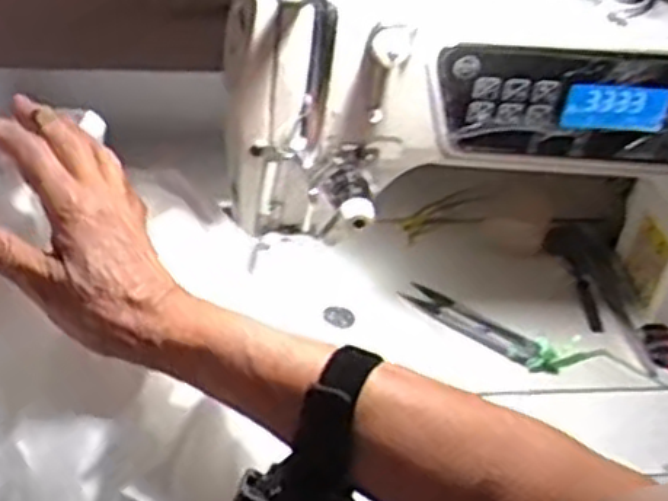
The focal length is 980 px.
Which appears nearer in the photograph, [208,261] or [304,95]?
[304,95]

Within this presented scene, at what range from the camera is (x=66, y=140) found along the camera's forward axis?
1.621 feet

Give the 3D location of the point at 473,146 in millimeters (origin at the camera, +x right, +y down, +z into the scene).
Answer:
(73, -54, 519)

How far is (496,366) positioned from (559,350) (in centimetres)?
4.4

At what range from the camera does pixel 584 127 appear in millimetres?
514

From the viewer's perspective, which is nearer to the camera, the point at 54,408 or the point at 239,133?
the point at 54,408

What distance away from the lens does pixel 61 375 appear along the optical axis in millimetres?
466

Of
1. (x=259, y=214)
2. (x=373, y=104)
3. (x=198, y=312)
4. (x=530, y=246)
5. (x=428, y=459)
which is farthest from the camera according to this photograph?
(x=530, y=246)

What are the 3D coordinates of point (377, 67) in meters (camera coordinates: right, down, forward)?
(0.021, -0.088, 0.480)

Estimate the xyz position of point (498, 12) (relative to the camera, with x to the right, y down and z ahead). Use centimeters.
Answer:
(8.2, -11.9, 50.3)

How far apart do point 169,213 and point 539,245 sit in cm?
26.8

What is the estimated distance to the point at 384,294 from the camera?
63.8 cm

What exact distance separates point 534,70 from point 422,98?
5.7cm

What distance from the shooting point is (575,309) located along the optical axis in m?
0.644

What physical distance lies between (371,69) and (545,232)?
25.1 centimetres

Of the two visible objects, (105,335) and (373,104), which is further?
(373,104)

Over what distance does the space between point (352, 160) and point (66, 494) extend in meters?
0.222

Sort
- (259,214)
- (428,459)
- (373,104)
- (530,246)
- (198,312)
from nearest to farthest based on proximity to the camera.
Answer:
1. (428,459)
2. (198,312)
3. (373,104)
4. (259,214)
5. (530,246)

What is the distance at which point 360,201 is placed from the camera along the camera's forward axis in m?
0.509

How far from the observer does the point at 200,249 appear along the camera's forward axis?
55.6cm

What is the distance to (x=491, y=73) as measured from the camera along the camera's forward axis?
49.3cm

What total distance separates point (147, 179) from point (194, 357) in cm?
15.5

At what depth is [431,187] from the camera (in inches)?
27.62
